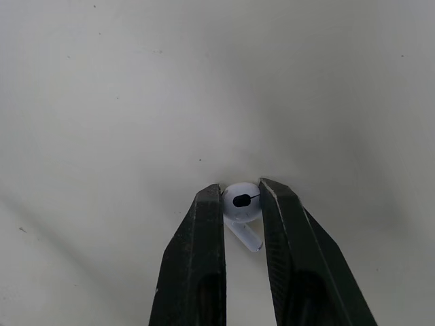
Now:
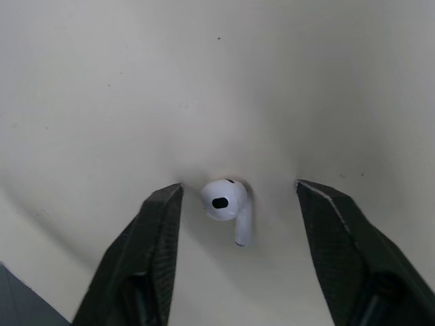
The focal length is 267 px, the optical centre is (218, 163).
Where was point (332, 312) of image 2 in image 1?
on the gripper
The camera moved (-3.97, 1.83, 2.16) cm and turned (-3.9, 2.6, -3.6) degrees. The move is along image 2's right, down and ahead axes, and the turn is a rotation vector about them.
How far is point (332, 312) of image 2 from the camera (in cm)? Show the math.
Match in image 1: it moves with the camera, so can't triangulate
Estimated depth ≈ 7.4 cm
